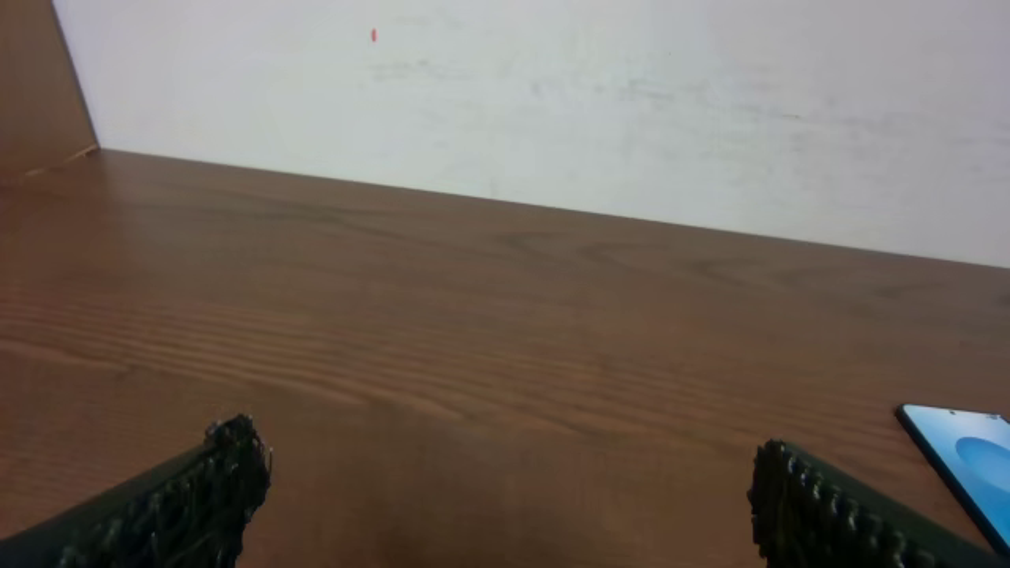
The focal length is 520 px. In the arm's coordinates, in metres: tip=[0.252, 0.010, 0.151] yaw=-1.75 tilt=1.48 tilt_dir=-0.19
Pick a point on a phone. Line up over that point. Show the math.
Phone: pixel (963, 439)
Spot straight below the gripper: below the image
Offset right in the image ≈ 0.323 m
Offset up in the image ≈ 0.170 m
Image right, in the arm's axes = (cos(yaw), sin(yaw)) = (cos(-1.75), sin(-1.75)) = (-0.178, -0.984)
Image up, in the arm's axes = (-sin(yaw), cos(yaw)) = (0.984, -0.178)
Move = offset right × image right + offset up × image up = 0.323 × (-0.178, -0.984) + 0.170 × (0.984, -0.178) = (0.110, -0.348) m
New position = tip + move = (0.252, 0.010) + (0.110, -0.348) = (0.362, -0.338) m
Length of the move = √(0.110² + (-0.348)²) = 0.365 m
Lined up already (within 0.02 m)? 0.365 ≥ 0.02, so no
